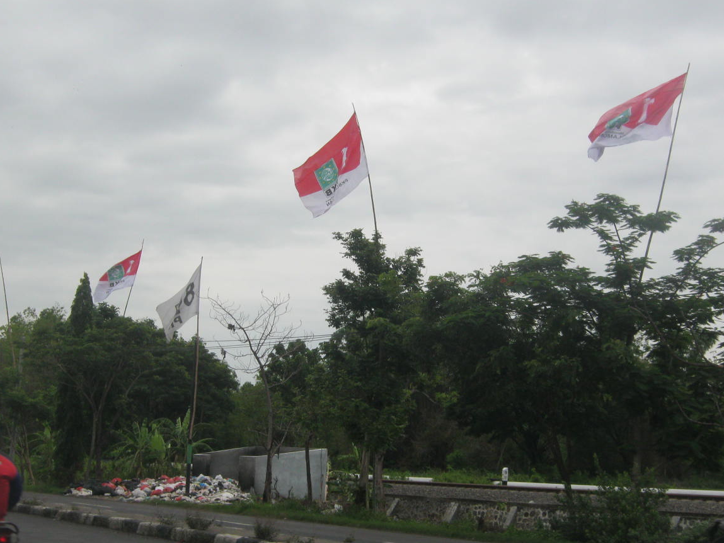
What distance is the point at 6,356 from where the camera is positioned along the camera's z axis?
71.6 m

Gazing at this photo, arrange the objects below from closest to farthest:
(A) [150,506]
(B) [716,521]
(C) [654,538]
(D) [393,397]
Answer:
(B) [716,521], (C) [654,538], (D) [393,397], (A) [150,506]

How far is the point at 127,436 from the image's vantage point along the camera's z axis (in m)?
38.2

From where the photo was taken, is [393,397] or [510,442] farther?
[510,442]

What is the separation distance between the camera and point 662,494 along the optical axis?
16.9 m

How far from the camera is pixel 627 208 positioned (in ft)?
61.7

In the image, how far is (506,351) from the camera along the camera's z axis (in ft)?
58.8

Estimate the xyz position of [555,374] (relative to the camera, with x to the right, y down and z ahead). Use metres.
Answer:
(3.96, 2.11, 17.49)

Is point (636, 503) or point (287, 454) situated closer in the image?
point (636, 503)

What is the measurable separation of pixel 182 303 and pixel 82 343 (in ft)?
13.6

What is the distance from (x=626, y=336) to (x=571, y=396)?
5.71 feet

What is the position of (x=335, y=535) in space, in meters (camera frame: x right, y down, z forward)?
(-0.52, 5.23, 16.81)

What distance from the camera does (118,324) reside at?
3325 centimetres

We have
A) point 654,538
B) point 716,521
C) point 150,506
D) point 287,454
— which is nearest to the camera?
point 716,521

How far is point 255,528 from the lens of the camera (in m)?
12.2

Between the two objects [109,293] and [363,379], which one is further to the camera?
[109,293]

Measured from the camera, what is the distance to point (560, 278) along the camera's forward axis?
17.8 m

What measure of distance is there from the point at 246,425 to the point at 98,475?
2140 cm

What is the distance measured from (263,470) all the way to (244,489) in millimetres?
1542

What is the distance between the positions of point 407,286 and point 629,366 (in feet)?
23.3

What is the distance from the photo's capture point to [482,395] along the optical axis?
19.5m

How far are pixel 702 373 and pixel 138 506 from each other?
1583 cm

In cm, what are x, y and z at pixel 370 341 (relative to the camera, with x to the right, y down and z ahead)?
(21, 183, 2211)
